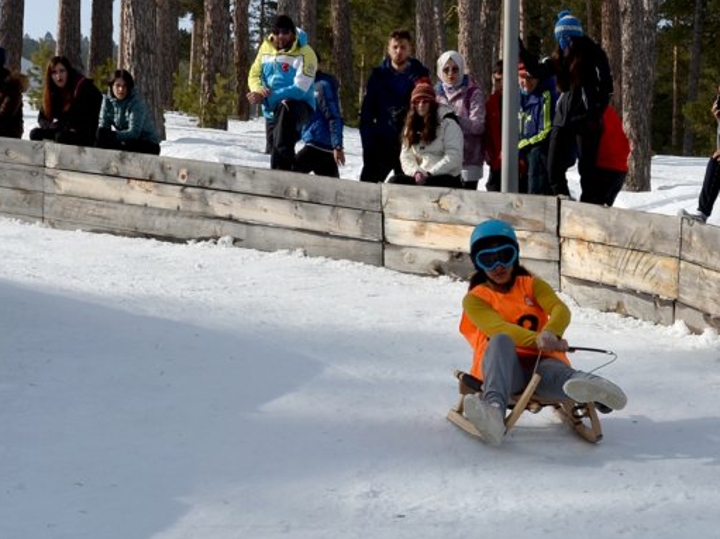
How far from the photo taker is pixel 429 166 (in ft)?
35.2

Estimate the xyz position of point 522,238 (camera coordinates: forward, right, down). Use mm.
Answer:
(9929, 1251, -239)

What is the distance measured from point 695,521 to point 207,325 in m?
4.13

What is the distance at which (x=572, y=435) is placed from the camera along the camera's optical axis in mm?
6698

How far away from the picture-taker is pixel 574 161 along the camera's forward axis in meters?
10.5

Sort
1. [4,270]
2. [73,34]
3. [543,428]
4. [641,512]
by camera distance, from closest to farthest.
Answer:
1. [641,512]
2. [543,428]
3. [4,270]
4. [73,34]

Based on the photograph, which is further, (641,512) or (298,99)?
(298,99)

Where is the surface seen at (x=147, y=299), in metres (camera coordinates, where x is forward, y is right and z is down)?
(9.49, -1.55, 0.22)

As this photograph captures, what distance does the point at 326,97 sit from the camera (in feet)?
38.2

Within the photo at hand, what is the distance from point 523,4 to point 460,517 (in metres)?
37.1

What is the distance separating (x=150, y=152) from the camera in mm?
12920

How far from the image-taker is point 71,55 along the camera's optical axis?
86.0 feet

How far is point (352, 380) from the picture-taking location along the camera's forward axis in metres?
7.63

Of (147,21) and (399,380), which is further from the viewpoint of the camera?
(147,21)

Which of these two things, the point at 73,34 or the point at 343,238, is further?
the point at 73,34

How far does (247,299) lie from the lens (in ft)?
31.5

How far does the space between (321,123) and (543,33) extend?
3716 centimetres

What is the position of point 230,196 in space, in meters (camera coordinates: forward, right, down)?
(11.54, -1.15, -0.65)

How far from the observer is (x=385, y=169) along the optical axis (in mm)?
11547

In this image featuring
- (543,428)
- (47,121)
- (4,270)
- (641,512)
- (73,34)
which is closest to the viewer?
(641,512)

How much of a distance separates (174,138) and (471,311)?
12310 millimetres

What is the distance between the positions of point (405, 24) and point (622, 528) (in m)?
38.6

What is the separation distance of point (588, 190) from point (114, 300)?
386 centimetres
